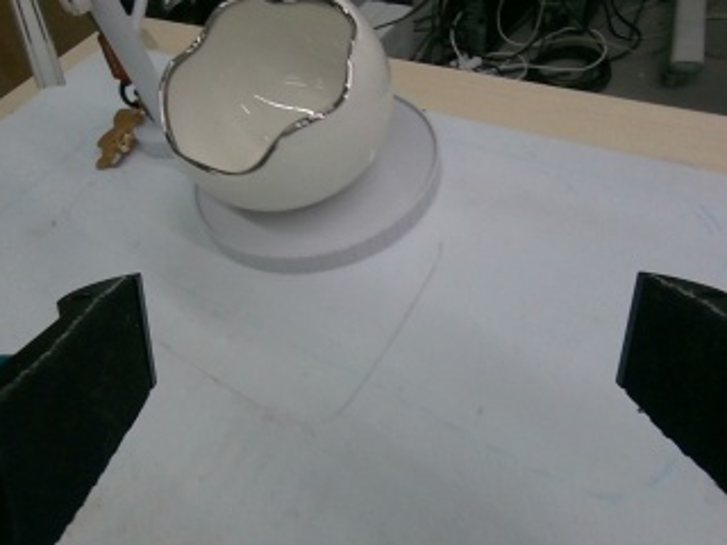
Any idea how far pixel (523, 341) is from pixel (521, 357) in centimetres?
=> ~0.9 centimetres
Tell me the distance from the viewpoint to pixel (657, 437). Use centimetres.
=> ~21.4 centimetres
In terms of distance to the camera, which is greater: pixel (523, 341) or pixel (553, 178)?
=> Pixel (553, 178)
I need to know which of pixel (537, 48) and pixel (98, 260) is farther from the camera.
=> Pixel (537, 48)
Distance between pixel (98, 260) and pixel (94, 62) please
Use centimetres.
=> ~29.6 centimetres
